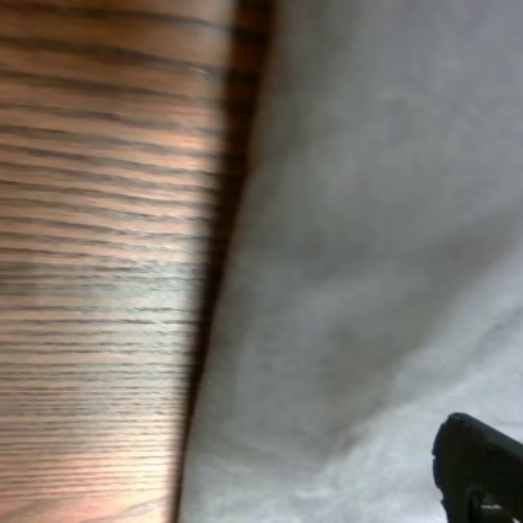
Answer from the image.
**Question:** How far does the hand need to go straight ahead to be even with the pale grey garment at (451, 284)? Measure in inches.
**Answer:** 1.6 inches

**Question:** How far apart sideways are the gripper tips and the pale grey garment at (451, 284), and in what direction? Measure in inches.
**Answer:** right 2.5 inches

